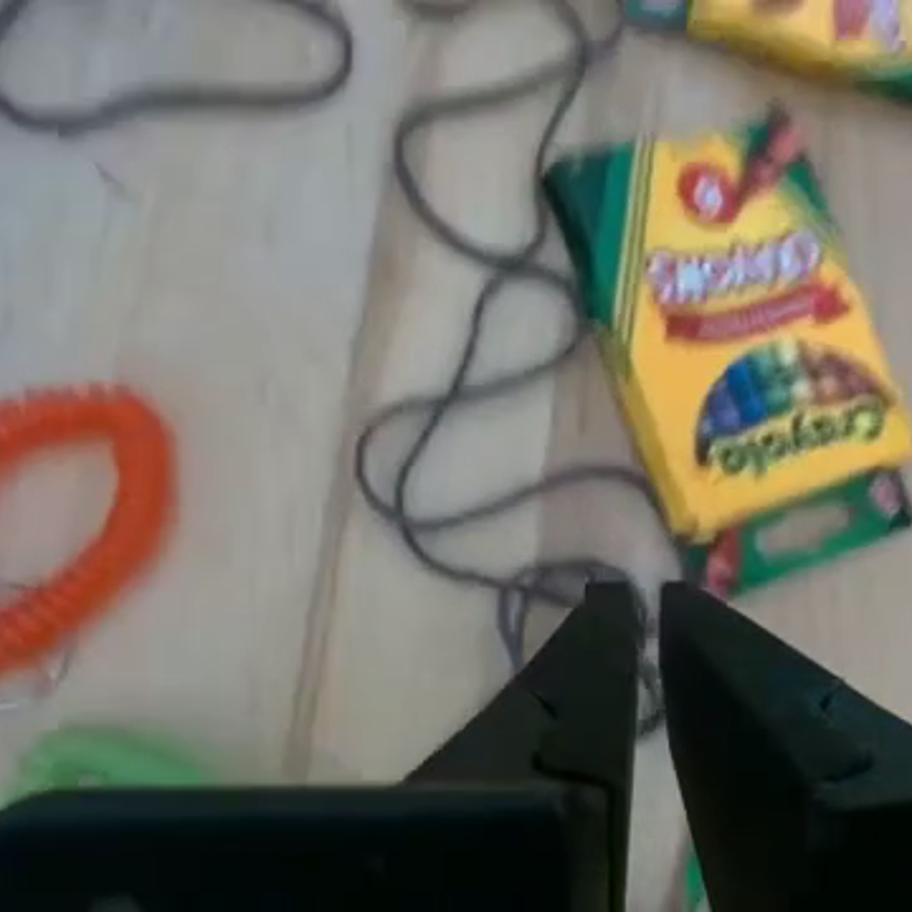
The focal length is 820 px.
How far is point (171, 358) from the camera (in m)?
0.17
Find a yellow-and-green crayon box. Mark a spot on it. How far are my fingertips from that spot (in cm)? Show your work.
Where the fingertips would meet: at (647, 607), depth ≈ 11.0 cm
Yellow-and-green crayon box: at (763, 409), depth ≈ 19.7 cm
Forward = object depth − fingertip depth = 19.7 − 11.0 = 8.7 cm
Right of the fingertips ≈ 3.6 cm
Down from the fingertips ≈ -3.2 cm
Straight-line distance = √(forward² + right² + down²) = √(8.7² + 3.6² + (-3.2)²) = 9.9 cm
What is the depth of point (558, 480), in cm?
19.0
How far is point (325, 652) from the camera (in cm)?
16.8
